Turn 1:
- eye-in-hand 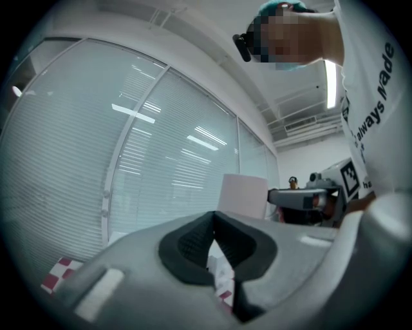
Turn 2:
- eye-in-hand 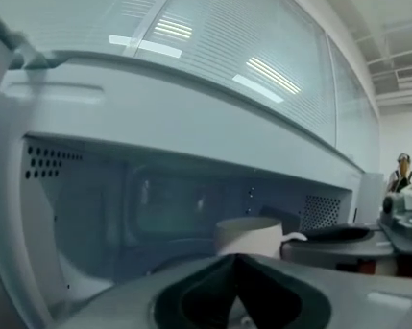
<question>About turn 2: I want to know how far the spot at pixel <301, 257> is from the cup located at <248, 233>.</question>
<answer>54 millimeters</answer>
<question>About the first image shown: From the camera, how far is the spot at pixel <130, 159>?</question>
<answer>491 millimeters</answer>
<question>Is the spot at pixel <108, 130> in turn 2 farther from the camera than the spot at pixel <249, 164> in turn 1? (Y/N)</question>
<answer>N</answer>
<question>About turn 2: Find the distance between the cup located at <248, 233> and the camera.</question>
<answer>124 millimeters</answer>
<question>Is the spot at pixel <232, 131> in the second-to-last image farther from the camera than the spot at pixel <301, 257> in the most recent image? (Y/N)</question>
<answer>Y</answer>
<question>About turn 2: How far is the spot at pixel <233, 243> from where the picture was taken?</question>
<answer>127 millimeters</answer>
